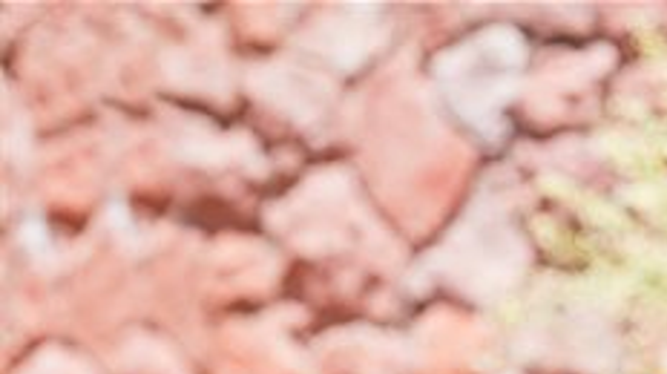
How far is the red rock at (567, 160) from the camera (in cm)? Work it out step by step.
Edge pixels: (507, 156), (612, 168)
Physical span ≈ 37.2 cm
Span in the image = √((612 - 507)² + (168 - 156)²) = 106 px
Focal length ≈ 3930 px
Distance from the camera = focal length × physical span / span in the image = 3930 × 37.2 / 106 = 1379.2 cm
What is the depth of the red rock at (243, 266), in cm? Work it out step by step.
Edge pixels: (199, 271), (286, 271)
Physical span ≈ 31.6 cm
Span in the image = 286 - 199 = 87 px
Distance from the camera = focal length × physical span / span in the image = 3930 × 31.6 / 87 = 1427.4 cm
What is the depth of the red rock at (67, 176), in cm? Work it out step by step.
Edge pixels: (72, 129), (72, 227)
Physical span ≈ 35.8 cm
Span in the image = 227 - 129 = 98 px
Distance from the camera = focal length × physical span / span in the image = 3930 × 35.8 / 98 = 1435.7 cm
